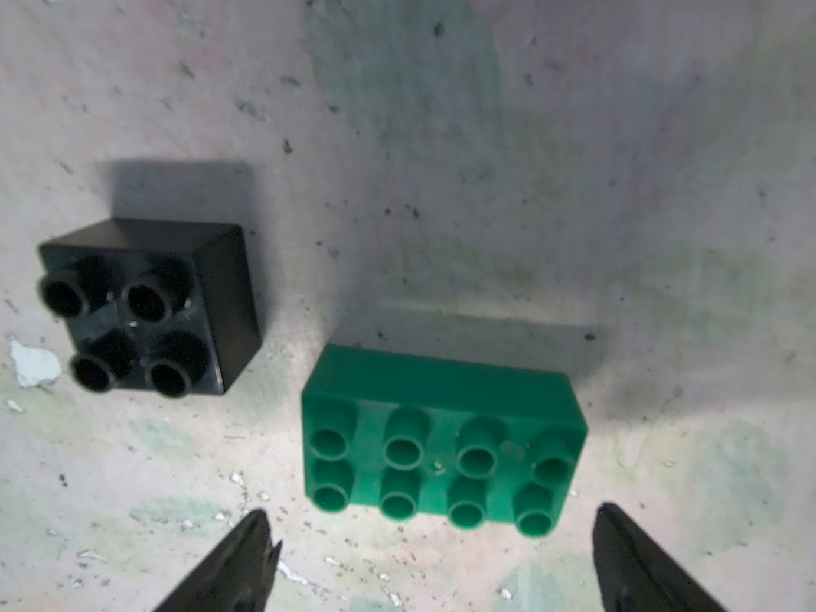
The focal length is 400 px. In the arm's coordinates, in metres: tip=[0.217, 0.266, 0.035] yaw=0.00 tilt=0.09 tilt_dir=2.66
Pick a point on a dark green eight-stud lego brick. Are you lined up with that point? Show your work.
Dark green eight-stud lego brick: at (441, 443)
Going straight down, the gripper lands at: (427, 507)
Offset right in the image ≈ 0.003 m
Offset up in the image ≈ 0.019 m
Image right, in the arm's axes = (cos(yaw), sin(yaw)) = (cos(0.00), sin(0.00)) = (1.000, 0.000)
Image up, in the arm's axes = (-sin(yaw), cos(yaw)) = (0.000, 1.000)
Move = offset right × image right + offset up × image up = 0.003 × (1.000, 0.000) + 0.019 × (0.000, 1.000) = (0.003, 0.019) m
Goal = tip + move = (0.217, 0.266) + (0.003, 0.019) = (0.220, 0.285) m
Length of the move = √(0.003² + 0.019²) = 0.019 m
Lined up (within 0.02 m)? 0.019 < 0.02, so yes
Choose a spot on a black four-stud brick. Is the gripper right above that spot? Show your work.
Black four-stud brick: at (145, 306)
Going straight down, the gripper lands at: (427, 507)
Offset right in the image ≈ -0.057 m
Offset up in the image ≈ 0.051 m
Image right, in the arm's axes = (cos(yaw), sin(yaw)) = (cos(0.00), sin(0.00)) = (1.000, 0.000)
Image up, in the arm's axes = (-sin(yaw), cos(yaw)) = (0.000, 1.000)
Move = offset right × image right + offset up × image up = -0.057 × (1.000, 0.000) + 0.051 × (0.000, 1.000) = (-0.057, 0.051) m
Goal = tip + move = (0.217, 0.266) + (-0.057, 0.051) = (0.160, 0.317) m
Length of the move = √((-0.057)² + 0.051²) = 0.076 m
Lined up (within 0.02 m)? 0.076 ≥ 0.02, so no
